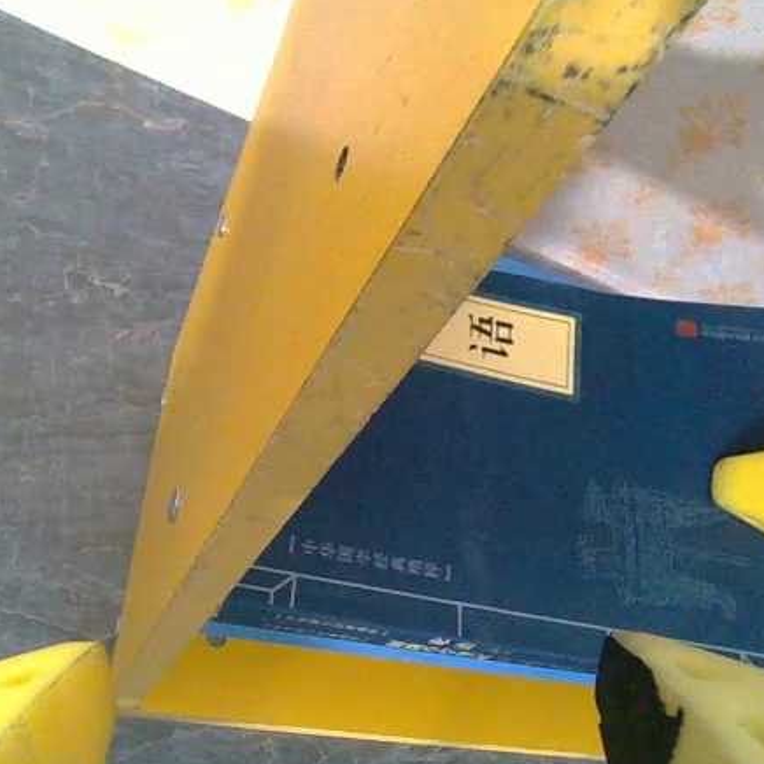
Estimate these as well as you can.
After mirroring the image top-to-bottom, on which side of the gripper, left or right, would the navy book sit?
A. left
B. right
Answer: B
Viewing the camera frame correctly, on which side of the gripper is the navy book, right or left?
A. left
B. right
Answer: B
